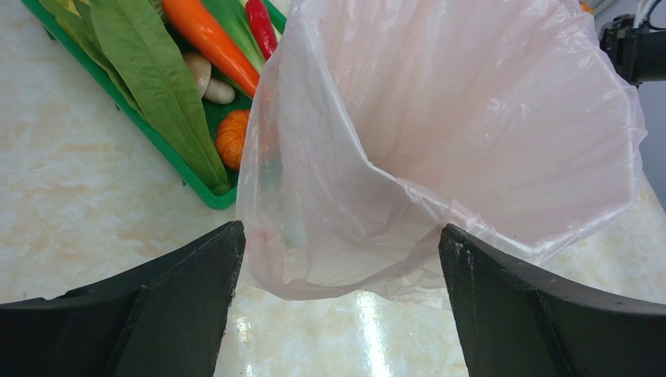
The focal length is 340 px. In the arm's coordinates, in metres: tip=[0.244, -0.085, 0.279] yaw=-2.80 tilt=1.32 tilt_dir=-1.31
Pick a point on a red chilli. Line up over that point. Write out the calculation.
Red chilli: pixel (261, 27)
Spot straight below the gripper: (299, 272)
Error right in the picture ≈ -0.048 m
Error up in the picture ≈ 0.310 m
Picture right, in the arm's axes = (cos(yaw), sin(yaw)) = (cos(-2.80), sin(-2.80)) = (-0.942, -0.335)
Picture up, in the arm's axes = (-sin(yaw), cos(yaw)) = (0.335, -0.942)
Move = error right × picture right + error up × picture up = -0.048 × (-0.942, -0.335) + 0.310 × (0.335, -0.942) = (0.149, -0.276) m
New position = tip + move = (0.244, -0.085) + (0.149, -0.276) = (0.393, -0.361) m
Length of the move = √(0.149² + (-0.276)²) = 0.314 m
Lined up before the move (within 0.02 m)? 0.314 ≥ 0.02, so no
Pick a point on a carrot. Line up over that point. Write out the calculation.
Carrot: pixel (208, 40)
Spot straight below the gripper: (299, 272)
Error right in the picture ≈ -0.103 m
Error up in the picture ≈ 0.265 m
Picture right, in the arm's axes = (cos(yaw), sin(yaw)) = (cos(-2.80), sin(-2.80)) = (-0.942, -0.335)
Picture up, in the arm's axes = (-sin(yaw), cos(yaw)) = (0.335, -0.942)
Move = error right × picture right + error up × picture up = -0.103 × (-0.942, -0.335) + 0.265 × (0.335, -0.942) = (0.186, -0.215) m
New position = tip + move = (0.244, -0.085) + (0.186, -0.215) = (0.430, -0.300) m
Length of the move = √(0.186² + (-0.215)²) = 0.284 m
Lined up before the move (within 0.02 m)? 0.284 ≥ 0.02, so no
